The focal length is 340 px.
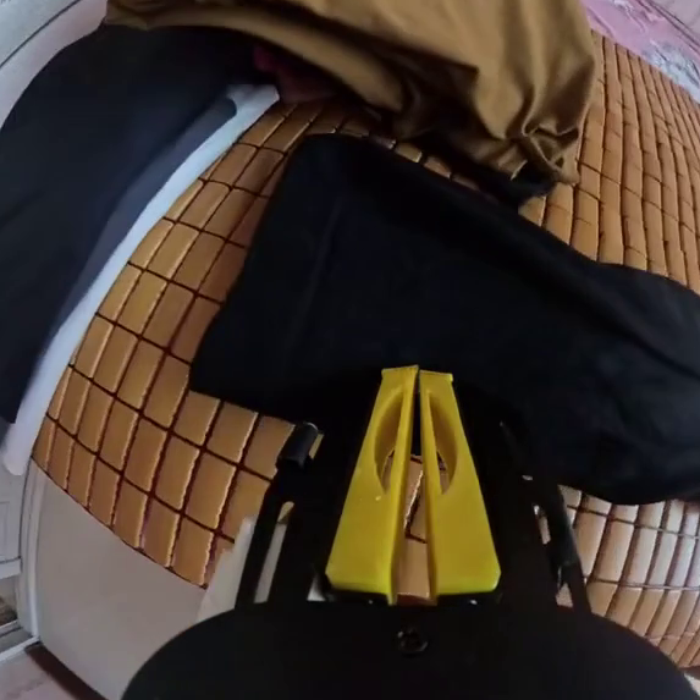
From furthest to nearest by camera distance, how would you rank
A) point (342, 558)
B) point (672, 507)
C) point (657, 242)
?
point (657, 242) > point (672, 507) > point (342, 558)

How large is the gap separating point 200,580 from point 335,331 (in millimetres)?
165

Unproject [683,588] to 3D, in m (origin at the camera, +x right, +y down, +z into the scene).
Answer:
(0.235, 0.178, 0.129)

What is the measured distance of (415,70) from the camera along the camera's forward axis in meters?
0.159

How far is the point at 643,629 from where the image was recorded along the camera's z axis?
126 mm

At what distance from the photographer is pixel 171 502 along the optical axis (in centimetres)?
17.5

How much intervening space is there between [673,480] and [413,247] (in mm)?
231

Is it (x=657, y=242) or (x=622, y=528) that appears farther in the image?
(x=657, y=242)

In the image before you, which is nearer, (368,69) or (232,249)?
(368,69)

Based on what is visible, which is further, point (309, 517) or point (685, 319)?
point (685, 319)

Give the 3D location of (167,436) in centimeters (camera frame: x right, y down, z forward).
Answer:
(-10.8, 4.8, 18.5)

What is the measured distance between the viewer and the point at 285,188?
0.216 metres

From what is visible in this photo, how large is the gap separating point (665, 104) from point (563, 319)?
46.6 cm

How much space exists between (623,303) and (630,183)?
0.153 metres

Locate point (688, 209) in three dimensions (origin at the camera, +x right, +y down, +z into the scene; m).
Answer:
(0.329, -0.153, 0.216)

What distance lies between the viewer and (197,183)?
23.2 cm

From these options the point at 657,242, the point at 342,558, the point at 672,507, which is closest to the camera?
the point at 342,558

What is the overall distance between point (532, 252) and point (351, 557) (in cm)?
19.0

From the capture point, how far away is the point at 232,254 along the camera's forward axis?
0.699ft

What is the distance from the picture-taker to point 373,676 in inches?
1.49

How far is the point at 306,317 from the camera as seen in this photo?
0.193 meters

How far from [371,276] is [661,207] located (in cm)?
28.8

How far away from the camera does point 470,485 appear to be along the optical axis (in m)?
0.073
